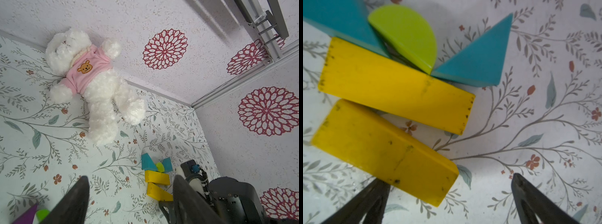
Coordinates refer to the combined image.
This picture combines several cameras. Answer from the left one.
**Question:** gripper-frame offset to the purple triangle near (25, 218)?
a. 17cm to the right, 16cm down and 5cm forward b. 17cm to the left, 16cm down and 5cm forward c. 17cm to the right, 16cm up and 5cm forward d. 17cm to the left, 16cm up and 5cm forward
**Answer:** b. 17cm to the left, 16cm down and 5cm forward

